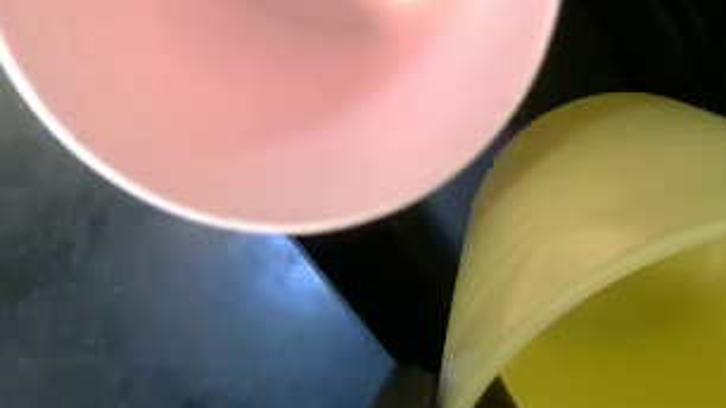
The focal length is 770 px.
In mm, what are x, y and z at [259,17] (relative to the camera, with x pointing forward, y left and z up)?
(160, 21, 39)

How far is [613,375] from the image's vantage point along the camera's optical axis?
0.15 metres

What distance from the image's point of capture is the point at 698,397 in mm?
141

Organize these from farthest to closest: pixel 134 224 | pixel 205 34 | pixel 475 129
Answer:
pixel 134 224 → pixel 205 34 → pixel 475 129

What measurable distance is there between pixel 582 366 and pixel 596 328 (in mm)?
11

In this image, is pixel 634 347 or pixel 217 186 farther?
pixel 634 347

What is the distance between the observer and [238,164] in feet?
0.40

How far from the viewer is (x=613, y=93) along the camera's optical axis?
17.8 cm

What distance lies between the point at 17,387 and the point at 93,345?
0.086 feet

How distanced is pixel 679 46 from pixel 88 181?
14.9cm

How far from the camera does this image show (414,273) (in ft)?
0.68

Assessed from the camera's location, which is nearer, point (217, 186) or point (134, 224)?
point (217, 186)

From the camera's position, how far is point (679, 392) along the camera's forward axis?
14.4 centimetres

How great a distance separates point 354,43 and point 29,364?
132 mm

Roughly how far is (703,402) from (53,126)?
0.12m

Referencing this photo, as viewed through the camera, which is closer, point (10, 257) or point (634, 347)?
point (634, 347)

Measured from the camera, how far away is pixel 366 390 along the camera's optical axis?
0.22m

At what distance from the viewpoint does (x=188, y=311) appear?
0.21m

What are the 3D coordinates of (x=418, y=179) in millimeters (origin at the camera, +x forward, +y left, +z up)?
(113, -8, 4)

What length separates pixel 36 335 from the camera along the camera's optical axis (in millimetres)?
217

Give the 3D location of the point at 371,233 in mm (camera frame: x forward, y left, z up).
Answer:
(203, -3, -8)

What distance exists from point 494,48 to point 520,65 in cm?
1.4

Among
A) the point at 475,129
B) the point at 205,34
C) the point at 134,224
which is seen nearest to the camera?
the point at 475,129
